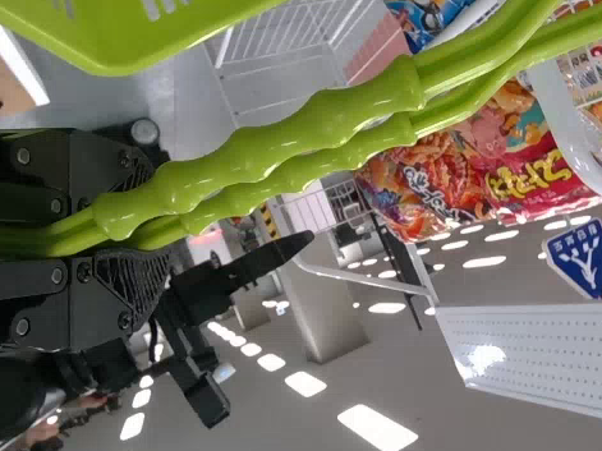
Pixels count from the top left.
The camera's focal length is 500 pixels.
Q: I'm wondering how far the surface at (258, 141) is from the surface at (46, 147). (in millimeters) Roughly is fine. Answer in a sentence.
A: A straight line from the surface at (46, 147) to the surface at (258, 141) would be 68 millimetres long.
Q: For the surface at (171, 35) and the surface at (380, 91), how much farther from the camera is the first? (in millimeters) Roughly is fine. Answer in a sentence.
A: From the viewpoint, the surface at (171, 35) is farther than the surface at (380, 91) by approximately 170 millimetres.
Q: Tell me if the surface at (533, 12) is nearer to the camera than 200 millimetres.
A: yes
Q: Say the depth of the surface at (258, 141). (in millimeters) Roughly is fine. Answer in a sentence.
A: The surface at (258, 141) sits 130 millimetres from the camera.
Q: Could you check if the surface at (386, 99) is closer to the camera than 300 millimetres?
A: yes
